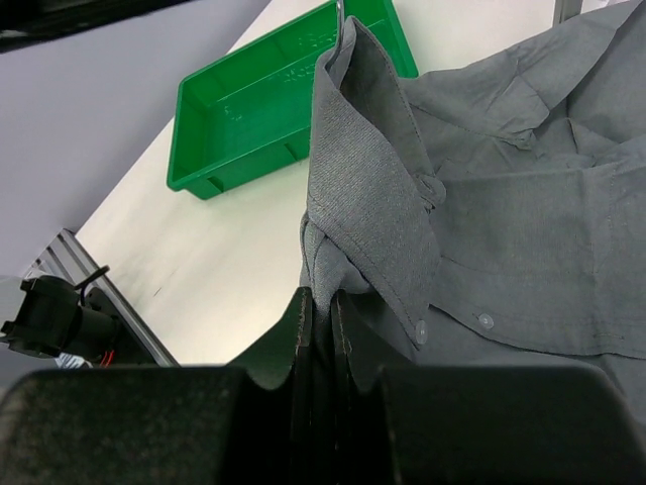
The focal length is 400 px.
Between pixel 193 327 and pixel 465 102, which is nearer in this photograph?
pixel 465 102

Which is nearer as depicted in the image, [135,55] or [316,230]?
[316,230]

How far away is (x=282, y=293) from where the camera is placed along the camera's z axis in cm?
47.1

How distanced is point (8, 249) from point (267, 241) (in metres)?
0.523

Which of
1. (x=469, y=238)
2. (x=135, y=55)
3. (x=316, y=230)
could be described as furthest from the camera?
(x=135, y=55)

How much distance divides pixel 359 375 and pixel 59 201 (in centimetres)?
82.6

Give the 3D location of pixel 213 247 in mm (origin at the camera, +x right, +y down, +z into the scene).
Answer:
(-159, 0, 555)

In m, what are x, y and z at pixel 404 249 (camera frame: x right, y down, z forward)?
(0.032, 0.001, 0.166)

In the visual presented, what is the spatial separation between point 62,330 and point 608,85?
2.130 feet

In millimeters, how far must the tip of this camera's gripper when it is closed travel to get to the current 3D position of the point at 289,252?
348

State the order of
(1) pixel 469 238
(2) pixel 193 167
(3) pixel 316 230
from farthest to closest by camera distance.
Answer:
(2) pixel 193 167
(1) pixel 469 238
(3) pixel 316 230

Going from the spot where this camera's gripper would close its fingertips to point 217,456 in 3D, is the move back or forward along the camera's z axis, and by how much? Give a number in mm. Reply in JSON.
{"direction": "back", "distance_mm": 114}

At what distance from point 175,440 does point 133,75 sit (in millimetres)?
831

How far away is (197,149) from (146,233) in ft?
0.523

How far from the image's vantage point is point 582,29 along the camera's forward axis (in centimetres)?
37.0

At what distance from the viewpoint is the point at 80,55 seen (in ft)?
2.110

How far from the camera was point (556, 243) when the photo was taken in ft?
1.051

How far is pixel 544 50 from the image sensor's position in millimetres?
382

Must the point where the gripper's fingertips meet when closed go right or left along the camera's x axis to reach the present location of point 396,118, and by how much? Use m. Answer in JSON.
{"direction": "right", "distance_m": 0.038}

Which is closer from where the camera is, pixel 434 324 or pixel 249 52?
pixel 434 324

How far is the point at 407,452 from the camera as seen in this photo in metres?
0.035

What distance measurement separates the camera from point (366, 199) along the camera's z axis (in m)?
0.147

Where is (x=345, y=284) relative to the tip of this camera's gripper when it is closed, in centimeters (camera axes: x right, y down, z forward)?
(0.8, -0.6, -1.1)

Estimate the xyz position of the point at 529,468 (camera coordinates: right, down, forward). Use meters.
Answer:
(0.015, 0.016, 0.029)

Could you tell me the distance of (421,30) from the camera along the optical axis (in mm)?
578

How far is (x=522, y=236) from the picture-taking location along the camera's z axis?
1.094 feet

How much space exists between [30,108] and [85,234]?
0.723ft
